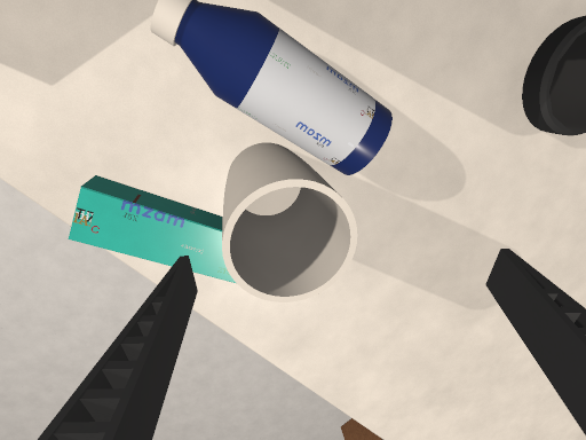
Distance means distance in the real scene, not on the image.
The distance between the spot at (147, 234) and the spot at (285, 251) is 10.0 cm.
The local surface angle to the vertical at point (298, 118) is 64°.
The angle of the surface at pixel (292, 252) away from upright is 1°.
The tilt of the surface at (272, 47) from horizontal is 30°.
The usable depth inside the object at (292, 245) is 10.7 cm.
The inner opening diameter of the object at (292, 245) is 6.1 cm.
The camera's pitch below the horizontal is 64°.
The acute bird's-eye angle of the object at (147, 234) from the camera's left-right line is 24°.
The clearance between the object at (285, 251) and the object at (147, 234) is 0.7 cm.
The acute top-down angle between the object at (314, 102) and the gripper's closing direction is 33°.
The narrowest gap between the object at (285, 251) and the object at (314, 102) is 0.5 cm.
